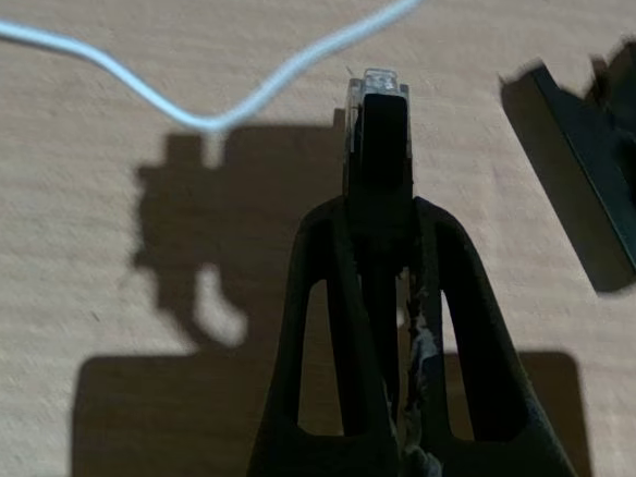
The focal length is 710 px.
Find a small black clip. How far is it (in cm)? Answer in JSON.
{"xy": [594, 143], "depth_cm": 15.7}
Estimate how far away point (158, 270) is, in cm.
16.0
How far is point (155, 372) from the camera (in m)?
0.153
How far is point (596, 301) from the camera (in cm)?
17.2
